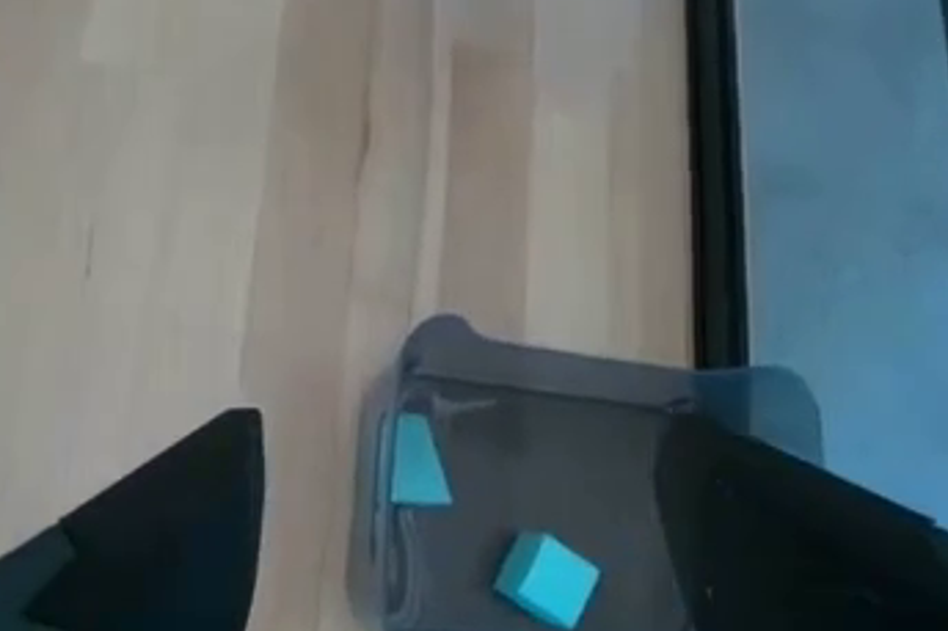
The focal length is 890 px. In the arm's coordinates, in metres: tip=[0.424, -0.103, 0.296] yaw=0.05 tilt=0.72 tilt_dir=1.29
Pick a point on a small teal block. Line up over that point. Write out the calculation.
Small teal block: pixel (549, 574)
Spot straight below the gripper: (189, 562)
Gap right in the image: about 0.156 m
Gap up in the image: about -0.005 m
Image right, in the arm's axes = (cos(yaw), sin(yaw)) = (cos(0.05), sin(0.05)) = (0.999, 0.050)
Image up, in the arm's axes = (-sin(yaw), cos(yaw)) = (-0.050, 0.999)
Move = gap right * image right + gap up * image up = 0.156 * (0.999, 0.050) + (-0.005) * (-0.050, 0.999) = (0.156, 0.003) m
New position = tip + move = (0.424, -0.103) + (0.156, 0.003) = (0.580, -0.100) m
Distance to move = sqrt(0.156^2 + 0.003^2) = 0.156 m
Lined up to begin with (within 0.02 m)? 0.156 >= 0.02, so no
